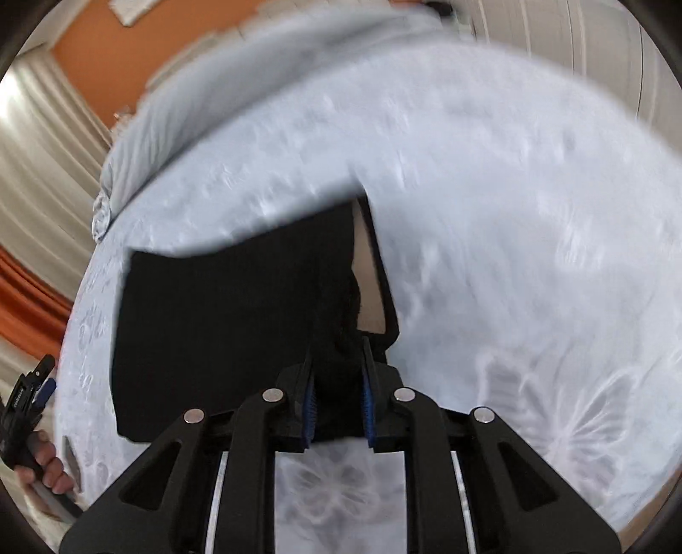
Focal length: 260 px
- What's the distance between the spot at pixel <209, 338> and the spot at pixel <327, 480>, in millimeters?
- My estimate is 151mm.
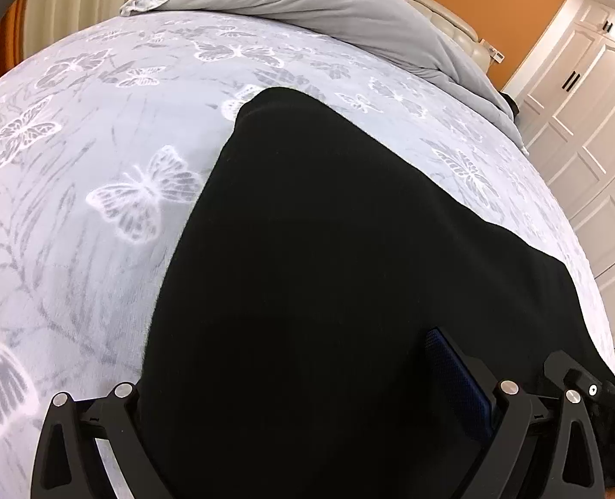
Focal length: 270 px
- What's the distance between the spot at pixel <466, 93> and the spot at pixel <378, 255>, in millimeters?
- My estimate is 1125mm.
